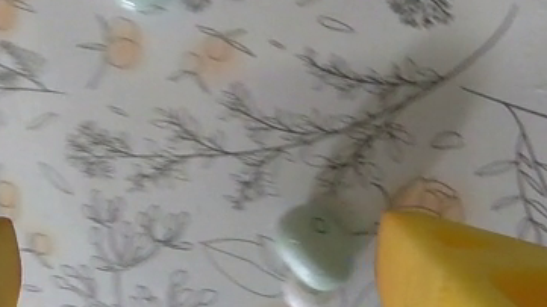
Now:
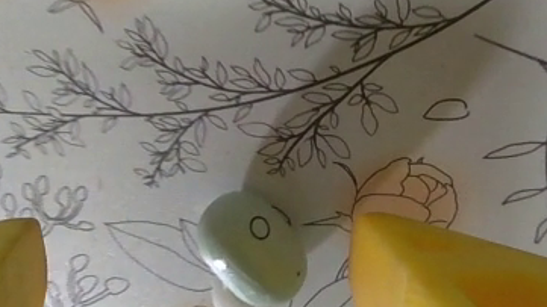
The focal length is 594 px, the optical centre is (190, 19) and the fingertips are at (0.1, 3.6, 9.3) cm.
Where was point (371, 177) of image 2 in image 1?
[398, 193]
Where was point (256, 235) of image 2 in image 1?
[318, 229]
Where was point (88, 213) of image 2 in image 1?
[188, 235]
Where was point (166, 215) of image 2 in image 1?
[249, 233]
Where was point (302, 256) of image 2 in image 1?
[351, 258]
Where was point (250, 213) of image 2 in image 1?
[313, 215]
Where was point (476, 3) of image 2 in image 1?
[459, 66]
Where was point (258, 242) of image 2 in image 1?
[320, 235]
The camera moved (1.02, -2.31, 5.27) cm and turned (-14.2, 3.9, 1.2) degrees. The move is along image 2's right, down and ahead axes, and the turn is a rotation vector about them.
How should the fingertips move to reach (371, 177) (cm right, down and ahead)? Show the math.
Same point in image 1: (398, 193)
Lens distortion: small
With the camera's turn undone = (398, 193) rotated by (14.2, -3.9, -1.2) degrees = (348, 35)
Disparity in y = 35 - 177 = -142 px
Pixels from centre = 35 - 19 = 16 px
Depth = (focal length * move down - pixels from centre * move ahead) / disparity = (594 * (-2.31) - 16 * 5.27) / (-142) = (-1372.14 - 84.32) / (-142) = -1456.46 / (-142) = 10.3 cm
Right of the camera = (x - centre x) * depth / focal length = (371 - 190) * 10.3 / 594 = 3.1 cm
Down from the camera = (y - centre y) * depth / focal length = (177 - 19) * 10.3 / 594 = 2.7 cm
Offset = (right, down, depth) - fingertips = (3.1, 2.7, 10.3) - (0.1, 3.6, 9.3) = (3.0, -0.9, 1.0) cm
Between the fingers? maybe
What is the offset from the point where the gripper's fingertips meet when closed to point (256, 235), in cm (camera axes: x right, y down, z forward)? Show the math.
Same point in image 1: (318, 229)
Lens distortion: small
With the camera's turn undone = (318, 229) rotated by (14.2, -3.9, -1.2) degrees = (273, 70)
Disparity in y = 70 - 235 = -165 px
Pixels from centre = 70 - 19 = 51 px
Depth = (focal length * move down - pixels from centre * move ahead) / disparity = (594 * (-2.31) - 51 * 5.27) / (-165) = (-1372.14 - 268.77) / (-165) = -1640.91 / (-165) = 9.9 cm
Right of the camera = (x - centre x) * depth / focal length = (256 - 190) * 9.9 / 594 = 1.1 cm
Down from the camera = (y - centre y) * depth / focal length = (235 - 19) * 9.9 / 594 = 3.6 cm
Offset = (right, down, depth) - fingertips = (1.1, 3.6, 9.9) - (0.1, 3.6, 9.3) = (1.0, 0.0, 0.6) cm
Between the fingers? maybe
